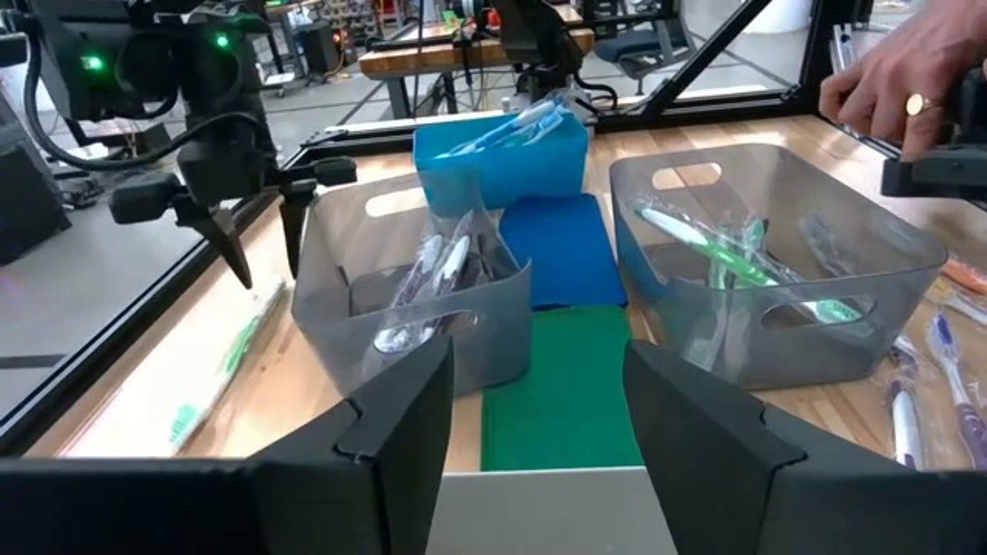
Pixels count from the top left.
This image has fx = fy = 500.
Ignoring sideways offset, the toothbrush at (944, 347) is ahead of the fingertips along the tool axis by 18.0 centimeters.
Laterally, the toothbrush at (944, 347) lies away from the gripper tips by 26.8 centimeters to the right.
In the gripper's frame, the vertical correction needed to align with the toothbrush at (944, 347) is 8.7 centimeters down.
